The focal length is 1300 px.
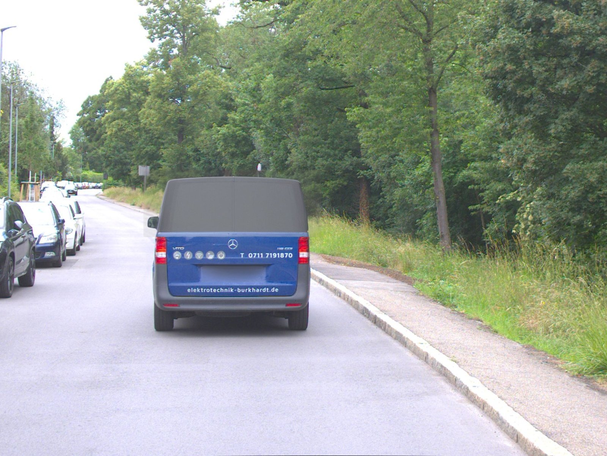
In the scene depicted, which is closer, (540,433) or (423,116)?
(540,433)

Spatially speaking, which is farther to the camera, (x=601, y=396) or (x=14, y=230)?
(x=14, y=230)

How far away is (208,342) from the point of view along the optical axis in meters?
13.1

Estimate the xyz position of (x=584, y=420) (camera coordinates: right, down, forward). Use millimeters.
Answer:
(1823, 1234, 8411)

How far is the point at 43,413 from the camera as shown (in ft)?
26.7

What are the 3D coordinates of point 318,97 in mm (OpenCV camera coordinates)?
(796, -6872, 69107)

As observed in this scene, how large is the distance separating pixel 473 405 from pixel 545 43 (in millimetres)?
12580

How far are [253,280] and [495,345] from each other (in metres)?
2.87

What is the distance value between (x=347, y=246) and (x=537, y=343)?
82.2 ft

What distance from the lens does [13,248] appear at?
20726 mm

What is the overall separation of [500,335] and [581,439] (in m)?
7.48

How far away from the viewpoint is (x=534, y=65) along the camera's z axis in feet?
69.1

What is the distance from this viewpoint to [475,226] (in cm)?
4930

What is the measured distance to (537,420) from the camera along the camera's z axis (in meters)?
7.90

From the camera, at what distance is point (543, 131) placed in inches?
845

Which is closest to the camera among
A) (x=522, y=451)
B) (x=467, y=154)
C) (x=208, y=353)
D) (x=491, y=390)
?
(x=522, y=451)

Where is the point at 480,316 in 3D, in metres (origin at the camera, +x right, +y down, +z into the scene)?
(2.35, 1.16, 17.26)

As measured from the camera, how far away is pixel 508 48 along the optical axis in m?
21.1

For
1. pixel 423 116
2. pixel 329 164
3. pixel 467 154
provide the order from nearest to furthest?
pixel 423 116, pixel 467 154, pixel 329 164

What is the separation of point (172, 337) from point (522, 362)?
3.78m

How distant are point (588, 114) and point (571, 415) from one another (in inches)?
514

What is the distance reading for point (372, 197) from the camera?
68171 millimetres

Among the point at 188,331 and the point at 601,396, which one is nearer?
the point at 601,396
